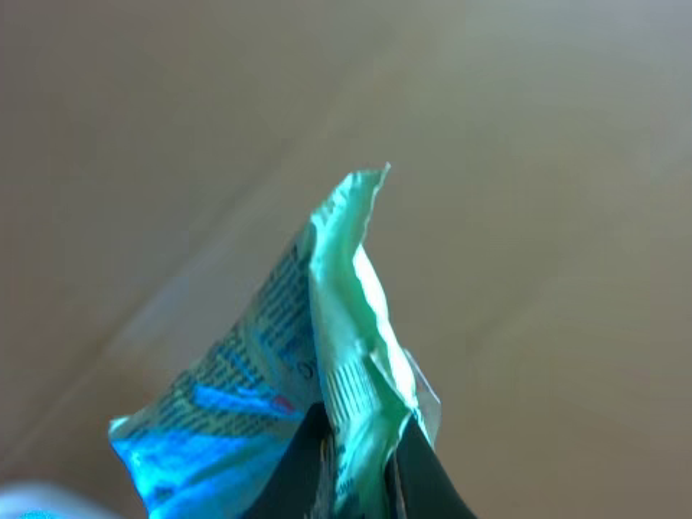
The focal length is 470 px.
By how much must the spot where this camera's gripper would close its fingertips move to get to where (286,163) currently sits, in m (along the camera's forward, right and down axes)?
(0.126, -0.032, -0.079)

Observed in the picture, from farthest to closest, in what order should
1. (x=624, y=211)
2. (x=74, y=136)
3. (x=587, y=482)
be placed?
(x=587, y=482) → (x=624, y=211) → (x=74, y=136)

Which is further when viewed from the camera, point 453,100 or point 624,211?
point 624,211

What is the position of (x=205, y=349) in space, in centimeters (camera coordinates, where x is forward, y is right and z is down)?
(23.3, -6.9, 4.4)

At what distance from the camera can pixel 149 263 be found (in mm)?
223

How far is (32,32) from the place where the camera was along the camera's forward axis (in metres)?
0.199

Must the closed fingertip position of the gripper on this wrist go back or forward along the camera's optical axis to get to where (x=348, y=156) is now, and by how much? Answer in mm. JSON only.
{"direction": "forward", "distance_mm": 129}

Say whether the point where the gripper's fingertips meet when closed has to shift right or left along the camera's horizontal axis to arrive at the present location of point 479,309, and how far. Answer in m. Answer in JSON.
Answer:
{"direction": "right", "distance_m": 0.067}

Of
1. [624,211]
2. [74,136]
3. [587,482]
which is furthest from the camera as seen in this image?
[587,482]

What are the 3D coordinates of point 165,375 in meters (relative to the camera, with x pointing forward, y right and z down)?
(0.234, -0.088, 0.057)

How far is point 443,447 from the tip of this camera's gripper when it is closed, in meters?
0.188

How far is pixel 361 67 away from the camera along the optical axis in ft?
0.710

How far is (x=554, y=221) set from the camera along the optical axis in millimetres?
244

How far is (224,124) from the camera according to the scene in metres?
0.215

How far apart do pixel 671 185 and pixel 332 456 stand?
0.866ft

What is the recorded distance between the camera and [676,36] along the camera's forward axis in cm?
23.5

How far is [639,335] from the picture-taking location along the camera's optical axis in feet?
0.870

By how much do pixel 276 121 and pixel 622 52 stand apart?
0.180 m

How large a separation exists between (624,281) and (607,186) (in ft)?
0.184

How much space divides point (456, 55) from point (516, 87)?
0.115ft

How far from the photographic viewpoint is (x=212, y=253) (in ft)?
0.739

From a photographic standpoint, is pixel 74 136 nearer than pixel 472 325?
Yes

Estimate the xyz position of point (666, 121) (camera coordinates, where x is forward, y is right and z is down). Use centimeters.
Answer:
(24.3, 17.4, -7.5)

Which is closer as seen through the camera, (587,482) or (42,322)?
(42,322)

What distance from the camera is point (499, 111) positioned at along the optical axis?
0.229m

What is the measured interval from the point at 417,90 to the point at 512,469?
22.0 cm

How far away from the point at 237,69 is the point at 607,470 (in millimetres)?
308
